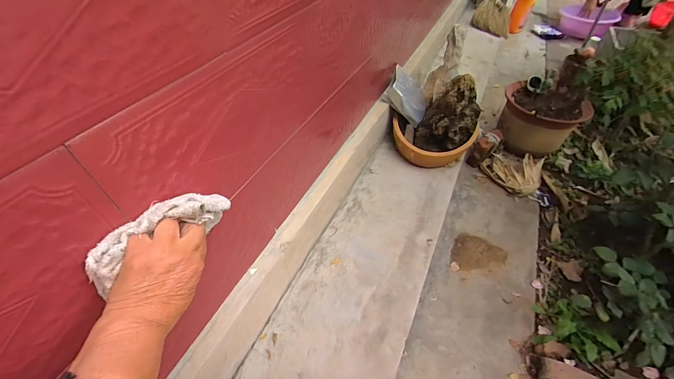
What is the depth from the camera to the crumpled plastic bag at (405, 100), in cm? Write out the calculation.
Edge pixels: (396, 64), (415, 127)
True span parallel to the image plane ≈ 23.6 cm
Span in pixels = √((415 − 396)² + (127 − 64)²) = 66 px
Focal length ≈ 300 px
Distance from the camera = focal length × true span ÷ span in pixels = 300 × 23.6 ÷ 66 = 107.3 cm
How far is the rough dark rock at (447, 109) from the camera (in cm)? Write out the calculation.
Edge pixels: (471, 75), (430, 151)
True span parallel to the image plane ≈ 28.5 cm
Span in pixels = √((471 − 430)² + (151 − 75)²) = 86 px
Distance from the camera = focal length × true span ÷ span in pixels = 300 × 28.5 ÷ 86 = 99.4 cm
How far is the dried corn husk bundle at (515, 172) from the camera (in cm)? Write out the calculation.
Edge pixels: (479, 166), (542, 166)
True span parallel to the image plane ≈ 24.8 cm
Span in pixels = 542 − 479 = 63 px
Distance from the camera = focal length × true span ÷ span in pixels = 300 × 24.8 ÷ 63 = 118.1 cm
